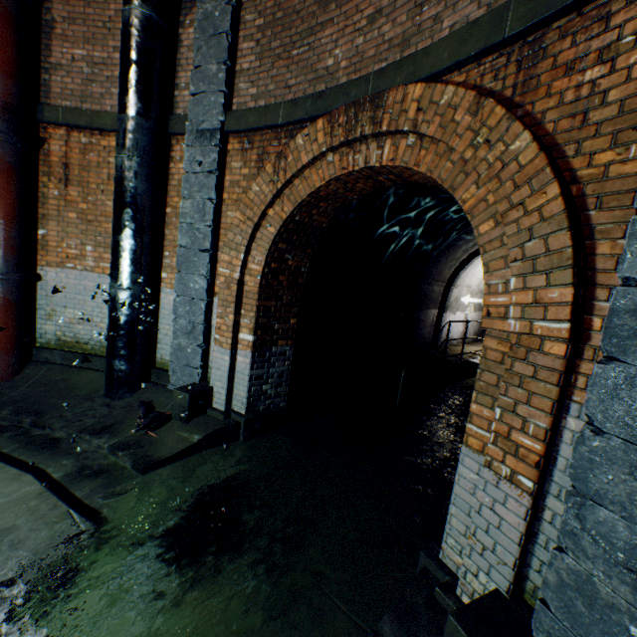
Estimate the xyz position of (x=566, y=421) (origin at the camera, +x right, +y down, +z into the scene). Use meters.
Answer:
(1.59, 0.66, 2.03)

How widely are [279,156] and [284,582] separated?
15.9ft

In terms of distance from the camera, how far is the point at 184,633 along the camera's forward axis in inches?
99.2

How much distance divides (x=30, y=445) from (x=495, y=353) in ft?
18.6

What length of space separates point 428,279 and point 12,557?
974cm

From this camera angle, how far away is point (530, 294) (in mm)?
2145

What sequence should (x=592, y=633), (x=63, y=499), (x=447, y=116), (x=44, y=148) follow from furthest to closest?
(x=44, y=148)
(x=63, y=499)
(x=447, y=116)
(x=592, y=633)

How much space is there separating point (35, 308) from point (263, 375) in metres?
4.56

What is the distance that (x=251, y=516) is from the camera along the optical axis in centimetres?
380

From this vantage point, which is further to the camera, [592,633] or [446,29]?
[446,29]

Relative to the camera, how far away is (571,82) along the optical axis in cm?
211

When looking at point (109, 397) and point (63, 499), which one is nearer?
point (63, 499)

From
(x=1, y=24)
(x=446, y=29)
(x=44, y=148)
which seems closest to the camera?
(x=446, y=29)

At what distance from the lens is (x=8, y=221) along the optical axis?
16.8 ft

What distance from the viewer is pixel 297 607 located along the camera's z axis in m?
2.70

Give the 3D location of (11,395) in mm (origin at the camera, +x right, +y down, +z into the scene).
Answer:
(-4971, 1249, 5156)

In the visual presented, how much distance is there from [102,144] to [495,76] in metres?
6.07

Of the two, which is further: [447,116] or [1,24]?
[1,24]

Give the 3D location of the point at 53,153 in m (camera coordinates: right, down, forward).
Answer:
(-4.64, -2.88, 5.57)

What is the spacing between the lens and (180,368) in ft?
17.6

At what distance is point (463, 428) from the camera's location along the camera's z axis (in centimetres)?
712

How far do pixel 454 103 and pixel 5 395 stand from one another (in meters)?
7.33

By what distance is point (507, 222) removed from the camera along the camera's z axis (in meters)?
2.31
